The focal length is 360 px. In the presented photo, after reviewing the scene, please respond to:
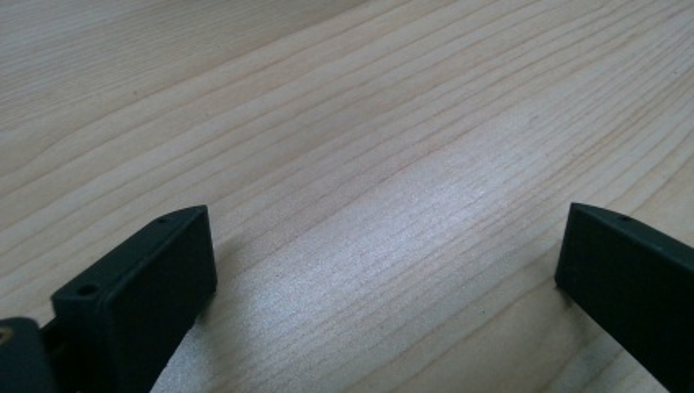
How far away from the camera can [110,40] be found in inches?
5.04

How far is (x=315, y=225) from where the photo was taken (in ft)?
0.319

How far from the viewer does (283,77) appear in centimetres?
11.8

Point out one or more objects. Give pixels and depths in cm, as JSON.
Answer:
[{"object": "counter", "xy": [369, 148], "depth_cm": 10.9}]

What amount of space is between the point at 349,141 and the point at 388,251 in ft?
0.119

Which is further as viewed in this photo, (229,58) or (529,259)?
(229,58)

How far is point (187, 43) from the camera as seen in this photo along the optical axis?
12.7 cm

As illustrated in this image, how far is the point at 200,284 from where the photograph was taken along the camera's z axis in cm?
6.7

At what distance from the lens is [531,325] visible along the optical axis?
84mm

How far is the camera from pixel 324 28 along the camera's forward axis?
130 millimetres

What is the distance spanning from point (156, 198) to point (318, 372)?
6.5 centimetres

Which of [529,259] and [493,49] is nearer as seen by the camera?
[529,259]

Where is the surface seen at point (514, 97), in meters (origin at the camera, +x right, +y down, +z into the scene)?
(0.056, -0.033, 0.116)

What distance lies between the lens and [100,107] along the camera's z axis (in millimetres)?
112

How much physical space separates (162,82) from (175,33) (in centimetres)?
2.6

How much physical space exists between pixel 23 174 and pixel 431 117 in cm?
12.1

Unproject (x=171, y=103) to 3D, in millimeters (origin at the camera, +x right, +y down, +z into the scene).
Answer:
(-56, -29, 112)
